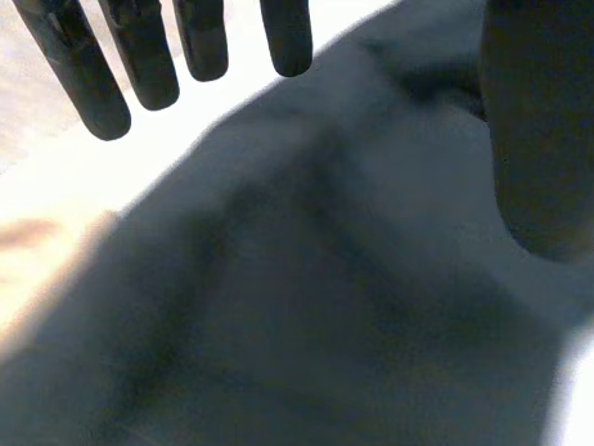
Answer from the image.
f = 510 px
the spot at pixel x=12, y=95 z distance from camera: 64.4 centimetres
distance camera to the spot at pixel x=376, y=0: 60.2 centimetres
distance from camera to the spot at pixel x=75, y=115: 70.2 centimetres
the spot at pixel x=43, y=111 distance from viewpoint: 67.3 centimetres
